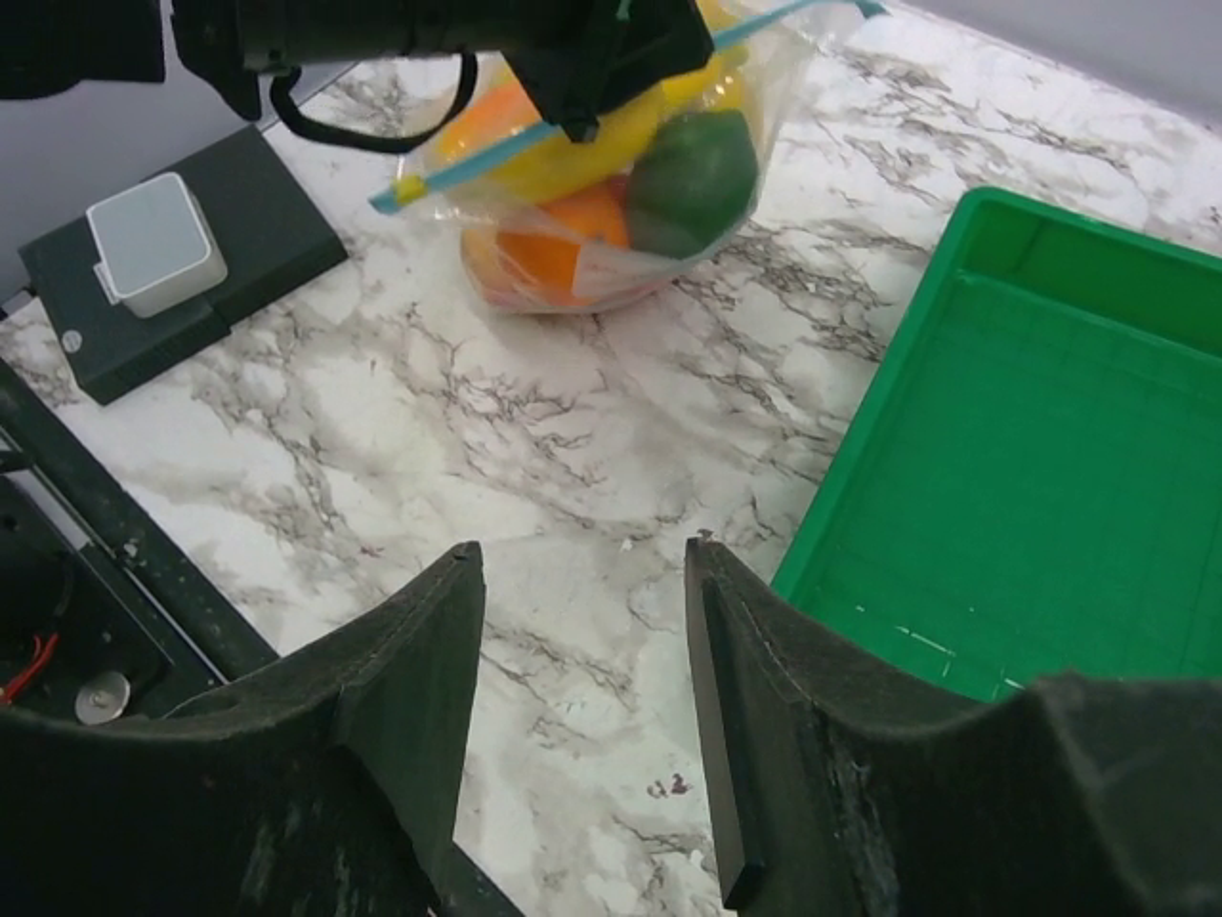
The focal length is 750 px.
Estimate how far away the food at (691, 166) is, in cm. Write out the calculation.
Actual size ~ 6.8 cm
Opposite edges: (688, 116), (697, 253)
Size in pixels = sqrt((697 - 688)**2 + (253 - 116)**2) = 137 px
Depth = focal length * actual size / size in pixels = 750 * 6.8 / 137 = 37.2 cm
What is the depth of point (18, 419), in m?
0.516
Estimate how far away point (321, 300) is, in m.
0.541
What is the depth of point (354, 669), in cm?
8.5
